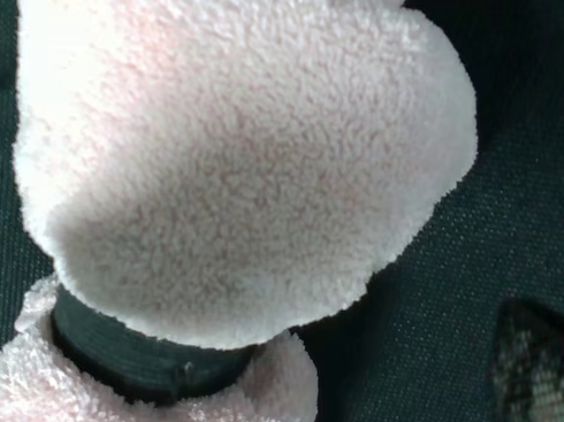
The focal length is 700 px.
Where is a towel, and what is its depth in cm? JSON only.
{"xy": [245, 128], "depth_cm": 12.1}
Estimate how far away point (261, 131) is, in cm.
12.2
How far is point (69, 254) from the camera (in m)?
0.139
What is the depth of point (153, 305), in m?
0.137
